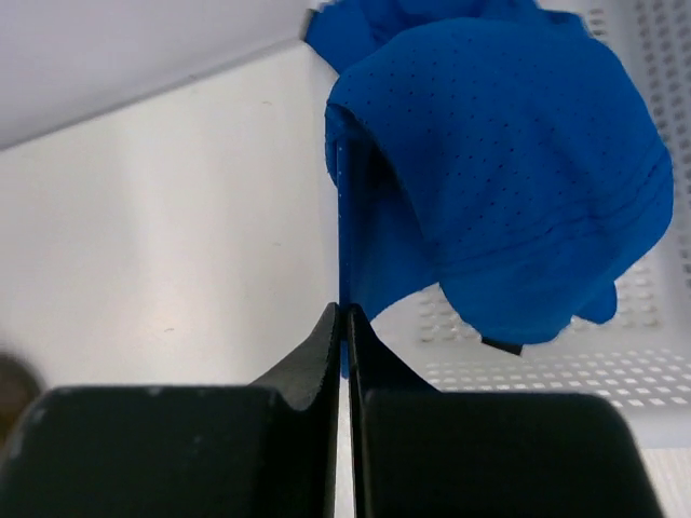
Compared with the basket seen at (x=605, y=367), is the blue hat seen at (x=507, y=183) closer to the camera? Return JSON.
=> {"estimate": true}
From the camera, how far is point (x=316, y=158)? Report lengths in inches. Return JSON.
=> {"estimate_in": 14.2}
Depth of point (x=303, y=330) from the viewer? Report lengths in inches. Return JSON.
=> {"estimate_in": 13.6}
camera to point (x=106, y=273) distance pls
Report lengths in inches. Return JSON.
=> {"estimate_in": 15.2}
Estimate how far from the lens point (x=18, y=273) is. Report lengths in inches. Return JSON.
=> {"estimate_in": 15.9}
